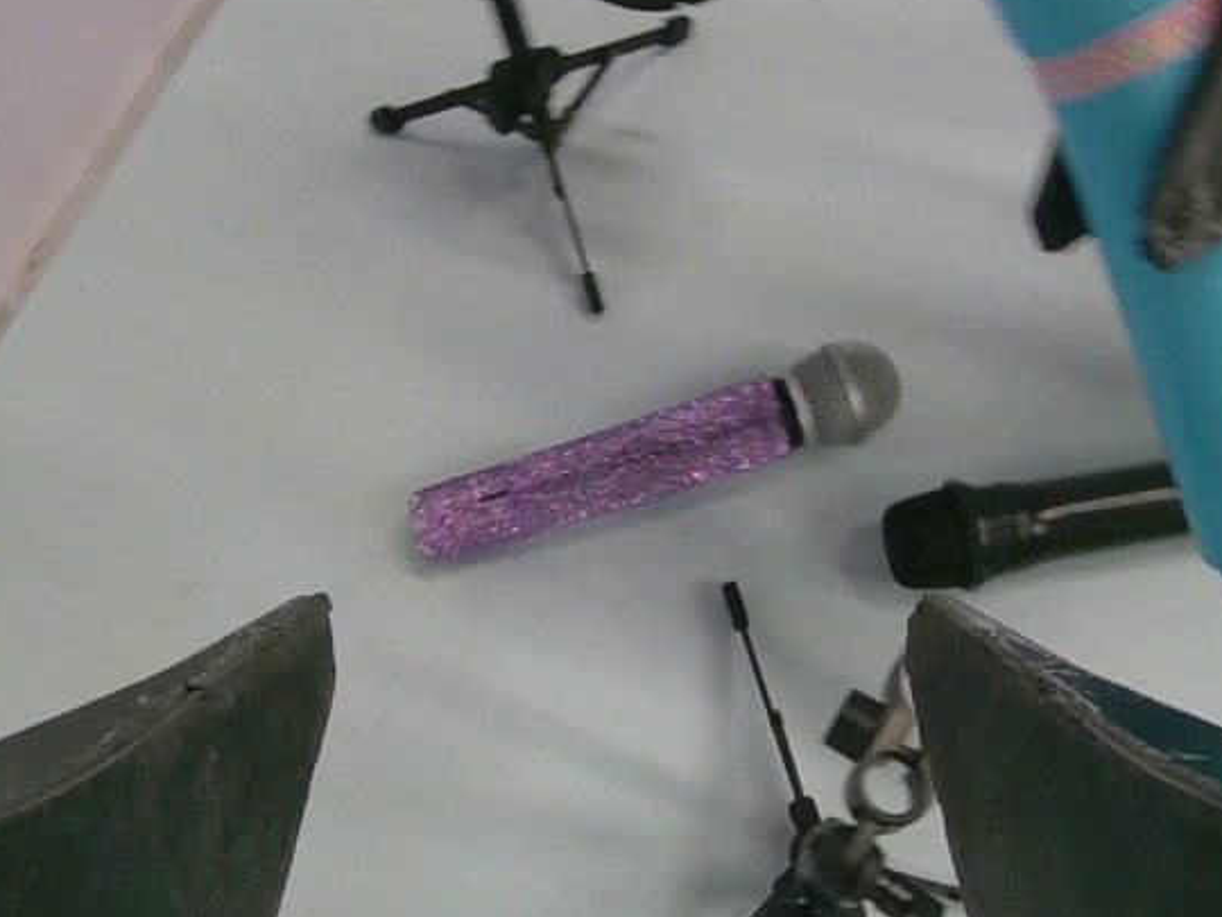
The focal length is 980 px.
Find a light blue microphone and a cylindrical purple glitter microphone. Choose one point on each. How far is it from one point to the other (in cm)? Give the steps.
Light blue microphone: at (1112, 10), depth ≈ 18.8 cm
Cylindrical purple glitter microphone: at (745, 424), depth ≈ 45.1 cm
Difference across the image ≈ 7.5 cm
Depth difference = 45.1 - 18.8 = 26.3 cm
Distance = sqrt(difference across the image^2 + depth difference^2) = sqrt(7.5^2 + 26.3^2) = 27.3 cm
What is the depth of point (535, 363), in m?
0.522
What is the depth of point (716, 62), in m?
0.573
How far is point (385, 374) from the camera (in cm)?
53.2
